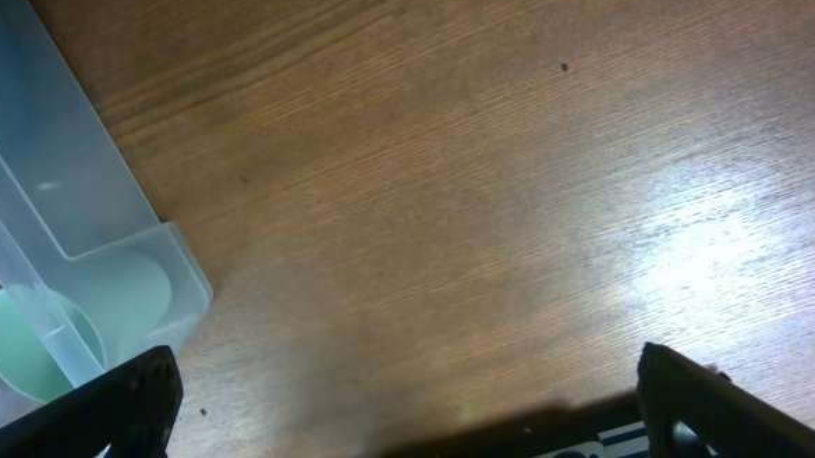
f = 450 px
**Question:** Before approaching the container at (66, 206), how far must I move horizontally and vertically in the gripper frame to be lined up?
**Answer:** 24.6 centimetres left and 6.6 centimetres down.

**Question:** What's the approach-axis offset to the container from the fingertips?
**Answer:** Approx. 22.6 centimetres.

